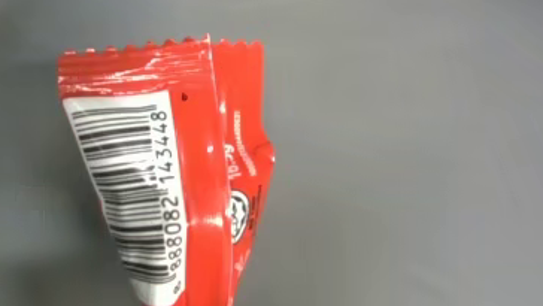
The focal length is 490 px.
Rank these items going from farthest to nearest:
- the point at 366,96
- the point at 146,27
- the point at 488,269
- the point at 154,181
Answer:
the point at 488,269 → the point at 366,96 → the point at 146,27 → the point at 154,181

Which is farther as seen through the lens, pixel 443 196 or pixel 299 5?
pixel 443 196

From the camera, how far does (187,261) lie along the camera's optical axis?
0.076 meters

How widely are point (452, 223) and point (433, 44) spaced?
2.09 inches

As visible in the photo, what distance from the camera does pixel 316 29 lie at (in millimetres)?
130

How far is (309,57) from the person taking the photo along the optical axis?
0.131m

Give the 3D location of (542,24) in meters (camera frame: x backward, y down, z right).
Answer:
(-0.151, -0.035, 0.075)

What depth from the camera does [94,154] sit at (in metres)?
0.073

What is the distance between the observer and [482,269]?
16.0 centimetres

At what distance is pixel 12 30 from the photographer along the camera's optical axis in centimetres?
10.9

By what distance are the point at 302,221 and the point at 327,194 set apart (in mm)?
10

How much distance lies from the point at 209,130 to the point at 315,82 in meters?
0.060

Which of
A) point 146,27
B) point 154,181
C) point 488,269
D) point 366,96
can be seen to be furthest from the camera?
point 488,269

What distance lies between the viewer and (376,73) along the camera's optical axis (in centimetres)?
13.8

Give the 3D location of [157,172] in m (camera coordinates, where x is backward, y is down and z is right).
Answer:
(-0.075, 0.003, -0.018)

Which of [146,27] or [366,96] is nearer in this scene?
[146,27]

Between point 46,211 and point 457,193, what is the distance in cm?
11.7

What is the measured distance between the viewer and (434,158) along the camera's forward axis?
5.81 inches

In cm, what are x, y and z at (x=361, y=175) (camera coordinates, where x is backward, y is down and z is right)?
(-14.1, 0.7, 2.5)

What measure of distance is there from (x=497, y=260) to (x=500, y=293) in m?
0.012

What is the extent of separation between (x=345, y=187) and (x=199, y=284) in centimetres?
7.2

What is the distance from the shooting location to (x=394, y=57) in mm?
139
